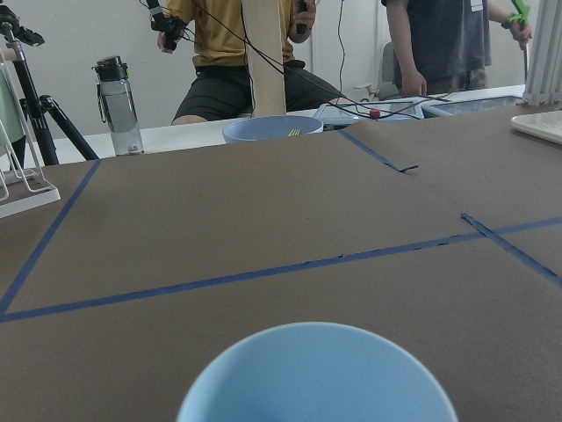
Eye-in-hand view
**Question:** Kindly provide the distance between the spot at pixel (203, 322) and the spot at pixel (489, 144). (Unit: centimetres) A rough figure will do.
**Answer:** Roughly 50 centimetres.

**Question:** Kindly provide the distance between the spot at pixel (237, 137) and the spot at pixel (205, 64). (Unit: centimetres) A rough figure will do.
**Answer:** Roughly 94 centimetres.

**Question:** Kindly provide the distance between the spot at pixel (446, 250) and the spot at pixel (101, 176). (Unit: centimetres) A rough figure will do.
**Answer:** Roughly 47 centimetres.

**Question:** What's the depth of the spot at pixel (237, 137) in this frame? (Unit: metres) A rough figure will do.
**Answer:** It's about 0.82 metres away.

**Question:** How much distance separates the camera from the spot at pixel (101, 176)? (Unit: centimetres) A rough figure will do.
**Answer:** Roughly 58 centimetres.

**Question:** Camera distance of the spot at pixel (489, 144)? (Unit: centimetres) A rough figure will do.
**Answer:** Estimated at 58 centimetres.

